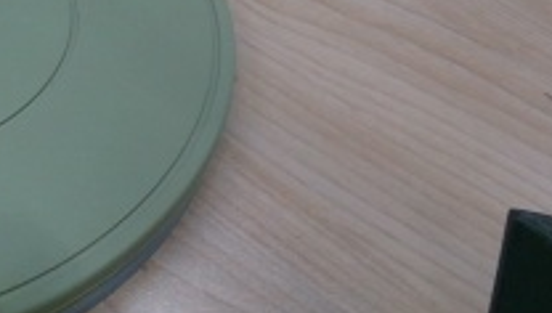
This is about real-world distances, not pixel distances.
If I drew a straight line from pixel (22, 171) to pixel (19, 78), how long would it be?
About 1.8cm.
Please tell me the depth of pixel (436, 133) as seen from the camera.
About 16.4cm.
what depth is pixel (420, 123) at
About 16.5cm.
